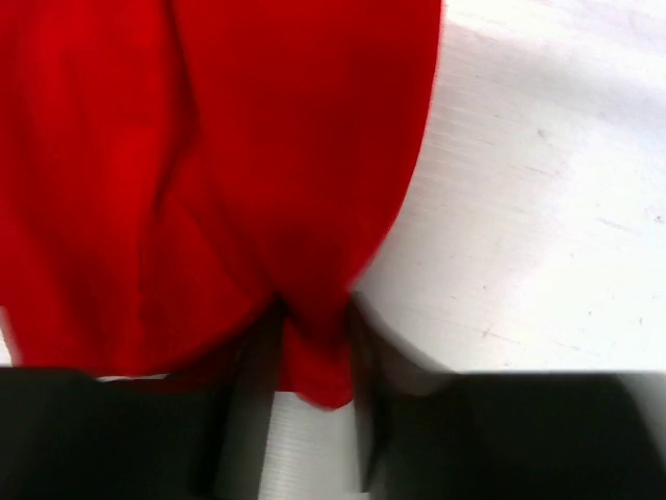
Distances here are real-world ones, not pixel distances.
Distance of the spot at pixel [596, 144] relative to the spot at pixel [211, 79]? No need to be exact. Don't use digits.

Eleven centimetres.

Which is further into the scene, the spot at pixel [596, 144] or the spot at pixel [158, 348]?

The spot at pixel [158, 348].

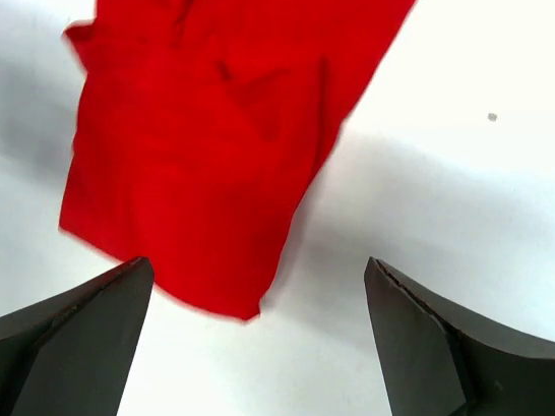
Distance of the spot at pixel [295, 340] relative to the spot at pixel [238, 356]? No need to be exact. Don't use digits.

Six centimetres.

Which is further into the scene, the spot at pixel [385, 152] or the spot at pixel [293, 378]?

The spot at pixel [293, 378].

